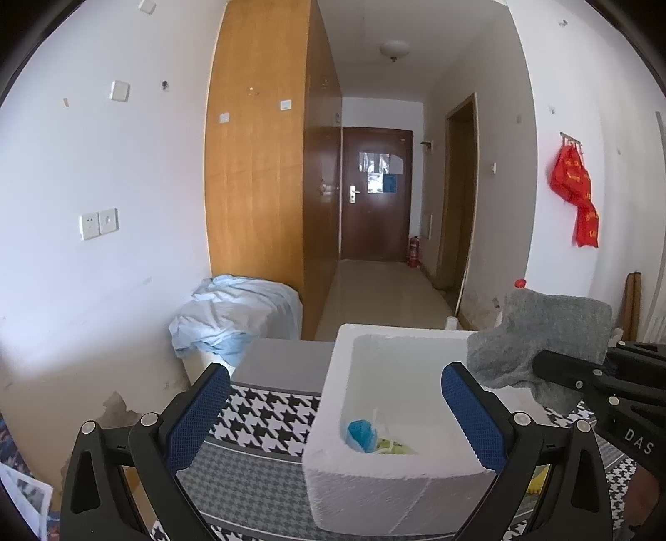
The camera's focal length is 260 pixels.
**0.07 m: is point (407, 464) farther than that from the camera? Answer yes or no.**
Yes.

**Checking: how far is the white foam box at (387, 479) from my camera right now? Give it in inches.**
4.4

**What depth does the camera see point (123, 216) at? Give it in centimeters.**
70.9

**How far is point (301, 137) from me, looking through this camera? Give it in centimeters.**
113.5

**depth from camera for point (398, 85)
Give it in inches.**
97.1

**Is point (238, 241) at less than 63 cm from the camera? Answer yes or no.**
No.

